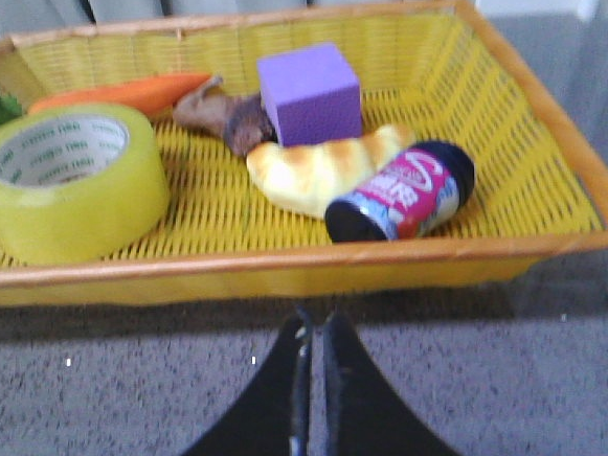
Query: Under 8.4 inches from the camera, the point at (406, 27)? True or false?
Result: False
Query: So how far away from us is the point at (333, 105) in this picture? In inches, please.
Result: It's roughly 13.4 inches from the lens.
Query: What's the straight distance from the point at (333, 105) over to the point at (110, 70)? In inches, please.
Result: That's roughly 8.4 inches.
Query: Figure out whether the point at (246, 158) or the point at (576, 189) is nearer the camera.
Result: The point at (576, 189), it seems.
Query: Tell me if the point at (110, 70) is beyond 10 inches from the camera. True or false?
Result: True
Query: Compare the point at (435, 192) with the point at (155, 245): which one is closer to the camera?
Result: That's the point at (435, 192).
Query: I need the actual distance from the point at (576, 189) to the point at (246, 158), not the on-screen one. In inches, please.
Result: About 8.8 inches apart.
